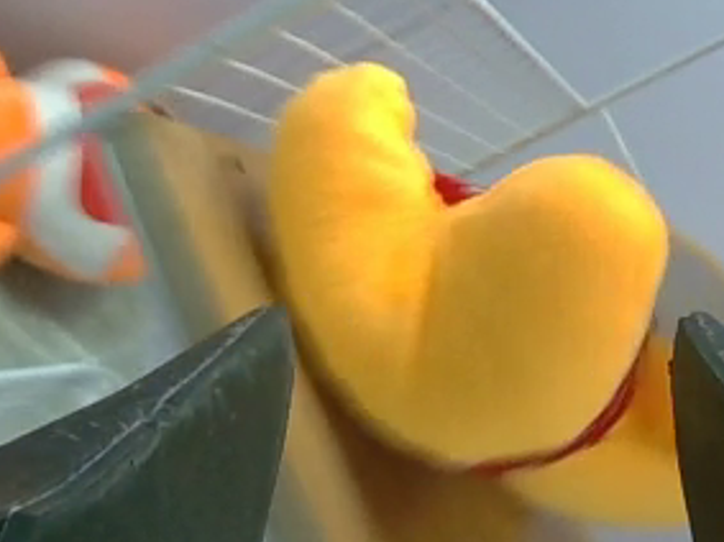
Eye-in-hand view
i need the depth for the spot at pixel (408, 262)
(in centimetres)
21 cm.
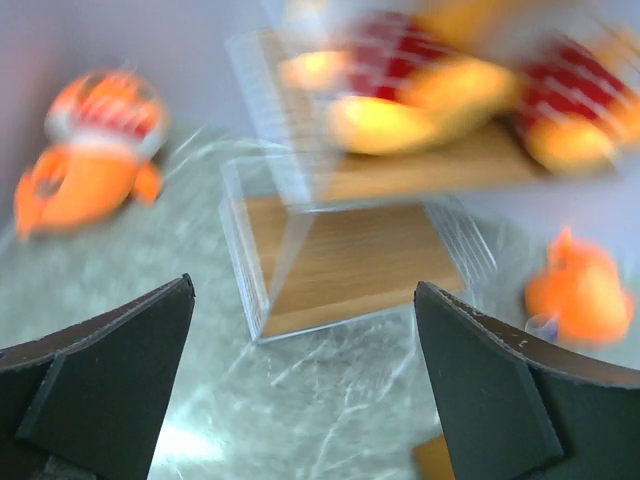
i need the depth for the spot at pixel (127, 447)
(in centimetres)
10 cm.
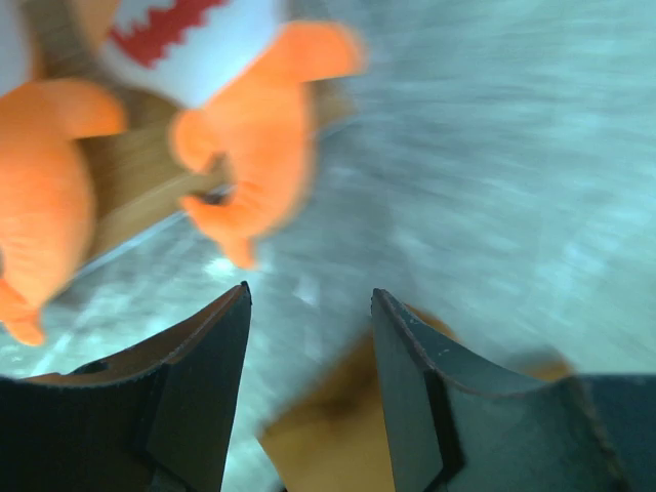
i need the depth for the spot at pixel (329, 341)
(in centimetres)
30 cm.
